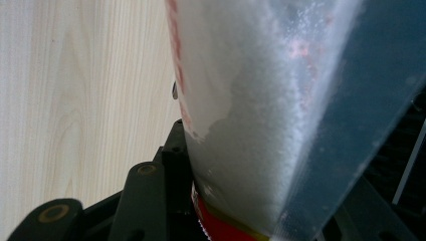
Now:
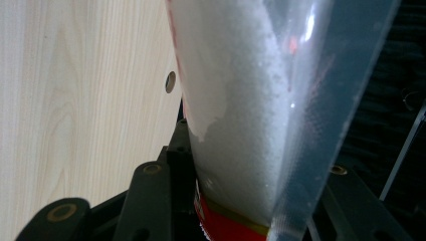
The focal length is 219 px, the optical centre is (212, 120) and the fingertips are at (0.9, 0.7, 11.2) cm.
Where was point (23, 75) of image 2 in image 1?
[30, 81]
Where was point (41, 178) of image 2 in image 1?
[49, 188]
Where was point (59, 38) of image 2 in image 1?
[67, 42]
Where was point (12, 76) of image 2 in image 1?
[19, 82]
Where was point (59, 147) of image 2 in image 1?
[67, 155]
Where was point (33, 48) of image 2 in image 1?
[40, 52]
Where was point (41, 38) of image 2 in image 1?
[49, 42]
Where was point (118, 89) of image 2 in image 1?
[125, 95]
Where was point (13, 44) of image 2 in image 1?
[20, 48]
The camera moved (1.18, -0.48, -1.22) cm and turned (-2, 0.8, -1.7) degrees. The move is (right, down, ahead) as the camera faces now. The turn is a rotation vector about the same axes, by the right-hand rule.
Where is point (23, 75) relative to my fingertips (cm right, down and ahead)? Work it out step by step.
Same point in image 1: (30, 81)
Lens distortion: small
With the camera's turn undone = (30, 81) rotated by (2, -0.8, 1.7) degrees = (25, 67)
Disparity in y = 67 - 75 = -8 px, too small to triangulate
Depth ~ 18.9 cm
Right of the camera ~ -16.5 cm
Down from the camera ~ -3.9 cm
From the fingertips = (right, down, depth) - fingertips = (-16.5, -3.9, 18.9) - (0.9, 0.7, 11.2) = (-17.4, -4.6, 7.7) cm
Between the fingers? no
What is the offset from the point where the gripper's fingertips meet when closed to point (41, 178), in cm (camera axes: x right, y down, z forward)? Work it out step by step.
Same point in image 1: (49, 188)
Lens distortion: small
With the camera's turn undone = (49, 188) rotated by (2, -0.8, 1.7) degrees = (44, 175)
Disparity in x = 44 - 41 = 3 px, too small to triangulate
Depth ~ 23.4 cm
Right of the camera ~ -18.5 cm
Down from the camera ~ 6.3 cm
From the fingertips = (right, down, depth) - fingertips = (-18.5, 6.3, 23.4) - (0.9, 0.7, 11.2) = (-19.4, 5.6, 12.2) cm
Between the fingers? no
